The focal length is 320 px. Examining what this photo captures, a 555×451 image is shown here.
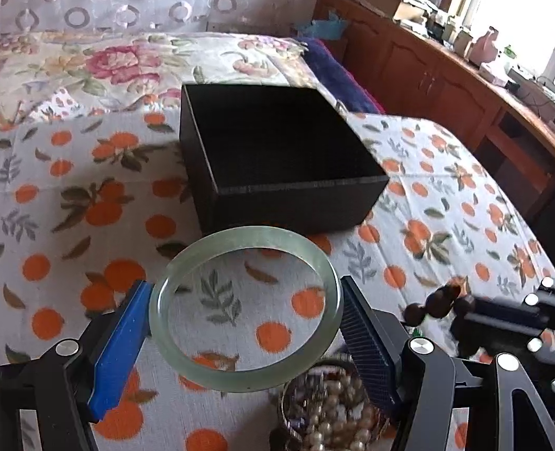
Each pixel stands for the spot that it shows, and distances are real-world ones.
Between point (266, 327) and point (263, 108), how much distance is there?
7.46 inches

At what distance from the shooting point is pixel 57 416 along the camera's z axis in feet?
0.154

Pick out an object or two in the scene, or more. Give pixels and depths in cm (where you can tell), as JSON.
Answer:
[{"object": "pale green bangle", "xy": [246, 309]}, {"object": "open black box", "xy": [276, 153], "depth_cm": 29.0}]

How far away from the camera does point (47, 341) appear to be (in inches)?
5.58

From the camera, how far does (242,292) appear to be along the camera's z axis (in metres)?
0.201

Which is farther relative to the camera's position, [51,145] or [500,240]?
[500,240]

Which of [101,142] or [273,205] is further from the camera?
[101,142]

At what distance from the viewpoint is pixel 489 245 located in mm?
300

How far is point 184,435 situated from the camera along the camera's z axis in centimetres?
13.7

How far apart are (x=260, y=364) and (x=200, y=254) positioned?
0.082 meters

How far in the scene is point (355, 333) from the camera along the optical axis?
3.97 inches

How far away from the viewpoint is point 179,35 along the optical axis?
1.092 m

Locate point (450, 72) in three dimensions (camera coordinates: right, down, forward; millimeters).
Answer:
(812, -672, 1202)

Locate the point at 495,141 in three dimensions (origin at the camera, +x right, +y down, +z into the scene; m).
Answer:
(0.923, -0.323, 1.089)

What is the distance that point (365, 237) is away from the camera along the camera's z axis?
25.9cm

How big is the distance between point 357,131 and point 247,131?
149 mm

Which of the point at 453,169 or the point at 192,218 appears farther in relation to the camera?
the point at 453,169

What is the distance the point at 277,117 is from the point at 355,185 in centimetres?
12.1
